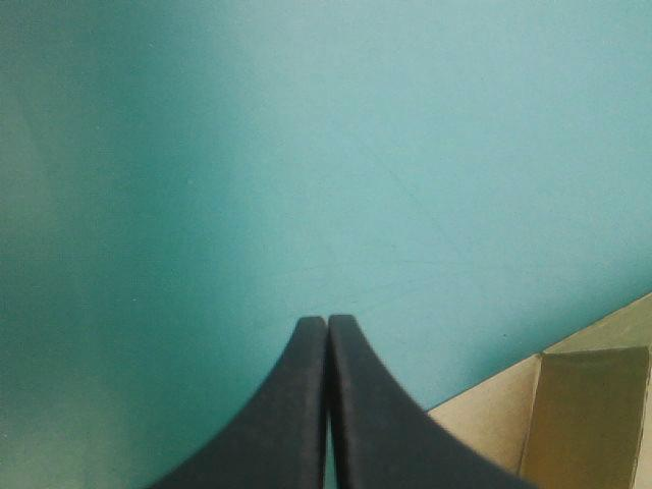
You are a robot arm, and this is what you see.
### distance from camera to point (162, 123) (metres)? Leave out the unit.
0.341

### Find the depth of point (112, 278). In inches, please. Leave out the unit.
12.2

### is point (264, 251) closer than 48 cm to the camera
Yes

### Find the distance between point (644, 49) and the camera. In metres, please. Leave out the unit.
0.401

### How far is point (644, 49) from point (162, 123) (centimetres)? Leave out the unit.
37.3

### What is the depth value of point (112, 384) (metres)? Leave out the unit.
0.295

